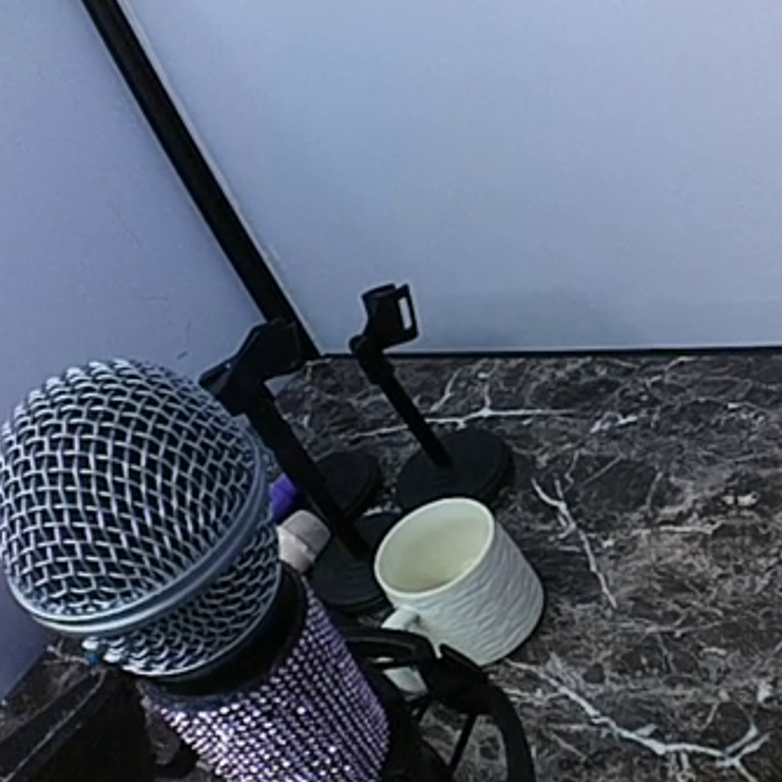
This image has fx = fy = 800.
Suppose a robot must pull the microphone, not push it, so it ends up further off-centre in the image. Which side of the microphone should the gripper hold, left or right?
left
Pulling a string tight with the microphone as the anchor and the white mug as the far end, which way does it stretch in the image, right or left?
right
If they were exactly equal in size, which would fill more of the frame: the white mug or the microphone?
the microphone
